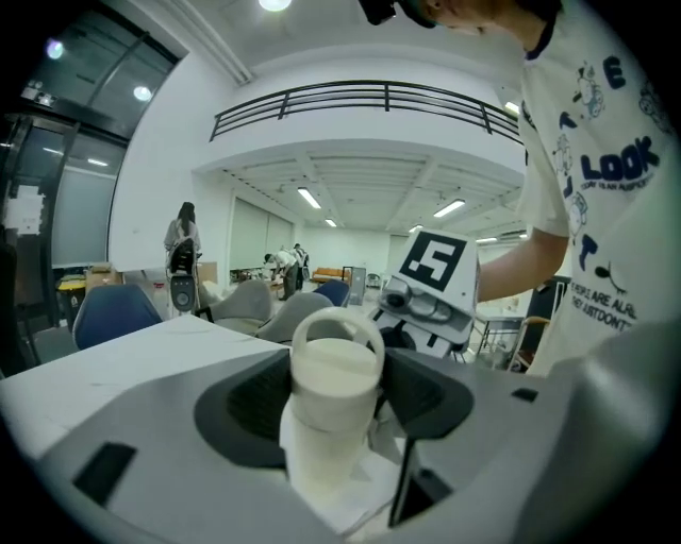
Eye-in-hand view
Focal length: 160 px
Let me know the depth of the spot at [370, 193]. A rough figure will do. 361 cm
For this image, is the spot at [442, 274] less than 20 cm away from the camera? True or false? True
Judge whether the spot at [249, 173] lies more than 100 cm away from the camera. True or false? True
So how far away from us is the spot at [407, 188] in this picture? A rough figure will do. 300 cm
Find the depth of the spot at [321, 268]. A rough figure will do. 583 cm
